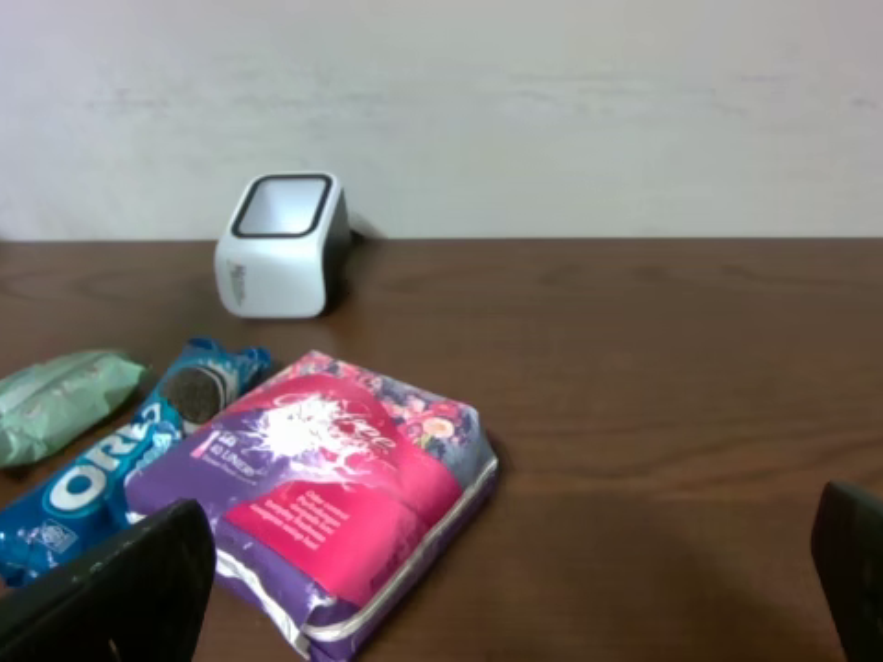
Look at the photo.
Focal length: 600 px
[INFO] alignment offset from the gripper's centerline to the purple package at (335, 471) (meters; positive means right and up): [-0.071, -0.090]
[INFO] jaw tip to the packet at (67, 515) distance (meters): 0.276
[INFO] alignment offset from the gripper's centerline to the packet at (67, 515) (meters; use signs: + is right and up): [-0.203, -0.123]
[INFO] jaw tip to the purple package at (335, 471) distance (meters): 0.177
